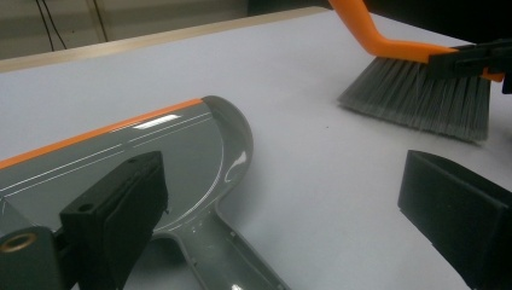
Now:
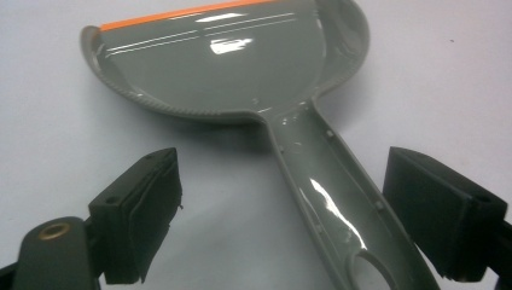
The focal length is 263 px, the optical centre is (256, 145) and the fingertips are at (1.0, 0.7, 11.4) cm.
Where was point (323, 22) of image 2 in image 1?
[218, 123]
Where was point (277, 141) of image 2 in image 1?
[189, 254]
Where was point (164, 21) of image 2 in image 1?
[76, 144]
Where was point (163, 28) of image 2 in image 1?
[75, 151]
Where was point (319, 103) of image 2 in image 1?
[220, 208]
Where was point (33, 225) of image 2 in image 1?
out of view
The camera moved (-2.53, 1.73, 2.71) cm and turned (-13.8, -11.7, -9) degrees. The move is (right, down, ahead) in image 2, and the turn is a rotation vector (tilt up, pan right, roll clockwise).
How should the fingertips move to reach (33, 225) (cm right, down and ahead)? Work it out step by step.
Match in image 1: out of view, so can't triangulate
Depth by eye: about 12.3 cm
Right of the camera: about -10.6 cm
Down from the camera: about 3.8 cm
Offset = (right, down, depth) - fingertips = (-10.6, 3.8, 12.3) - (1.0, 0.7, 11.4) = (-11.6, 3.1, 0.9) cm
If I closed now, would that point be between the fingertips? no
